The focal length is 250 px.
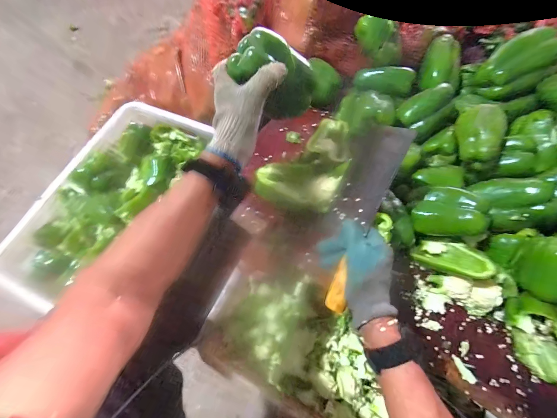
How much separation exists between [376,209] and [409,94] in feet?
0.906

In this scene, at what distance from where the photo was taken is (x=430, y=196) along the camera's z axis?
0.393 meters

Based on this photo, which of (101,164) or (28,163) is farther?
(28,163)

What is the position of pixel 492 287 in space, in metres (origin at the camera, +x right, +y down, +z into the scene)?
(0.311, 0.114, 0.358)

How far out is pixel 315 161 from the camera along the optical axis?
43.7 centimetres

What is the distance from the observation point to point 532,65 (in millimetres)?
421

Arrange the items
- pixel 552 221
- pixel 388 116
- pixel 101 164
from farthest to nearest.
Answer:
1. pixel 101 164
2. pixel 388 116
3. pixel 552 221

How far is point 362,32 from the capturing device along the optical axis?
486mm

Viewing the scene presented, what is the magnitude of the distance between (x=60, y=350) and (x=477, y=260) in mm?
485

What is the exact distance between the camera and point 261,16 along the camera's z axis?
55.7 cm

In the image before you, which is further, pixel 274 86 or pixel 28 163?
pixel 28 163

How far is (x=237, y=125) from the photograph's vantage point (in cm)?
30.7

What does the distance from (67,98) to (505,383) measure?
5.155 ft

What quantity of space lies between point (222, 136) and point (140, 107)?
1.829 ft

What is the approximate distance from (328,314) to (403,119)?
41.1cm

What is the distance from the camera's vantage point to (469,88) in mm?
480

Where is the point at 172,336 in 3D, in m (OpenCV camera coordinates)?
(-0.183, 0.220, 0.425)

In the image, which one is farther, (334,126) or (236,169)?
(334,126)

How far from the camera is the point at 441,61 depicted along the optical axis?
48.0 centimetres

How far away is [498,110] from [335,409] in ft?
1.858

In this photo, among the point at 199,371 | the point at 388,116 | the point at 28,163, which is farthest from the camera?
the point at 28,163

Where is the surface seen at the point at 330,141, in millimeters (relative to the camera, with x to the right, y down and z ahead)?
(100, -128, 469)

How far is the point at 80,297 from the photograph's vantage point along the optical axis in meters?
0.210
